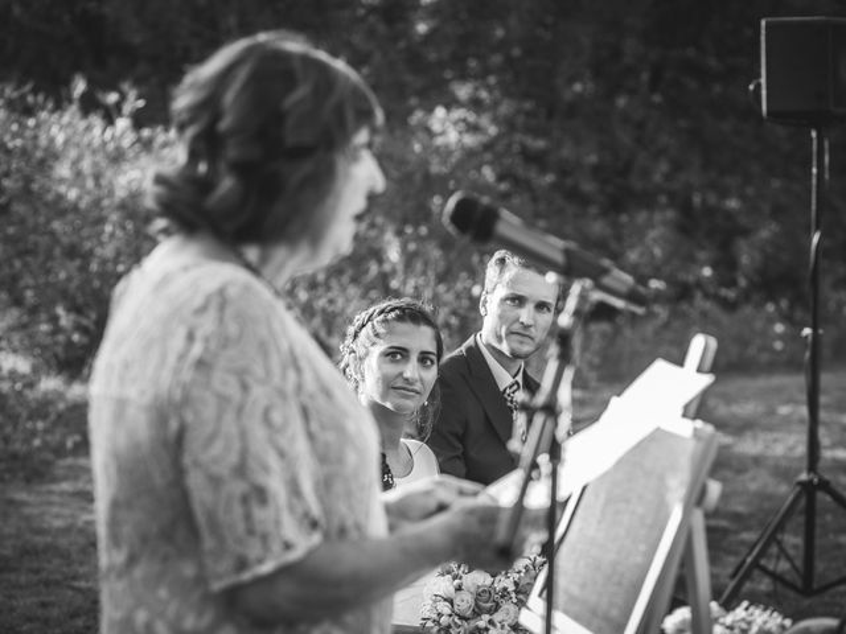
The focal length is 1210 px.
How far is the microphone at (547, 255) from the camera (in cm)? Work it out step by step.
Edges: (443, 207), (647, 295)
Actual span across the line of sight ≈ 33.3 cm
Span in the image = sqrt((647 - 443)^2 + (295 - 207)^2) = 222 px
Depth = focal length * actual span / span in the image = 1210 * 33.3 / 222 = 181.5 cm
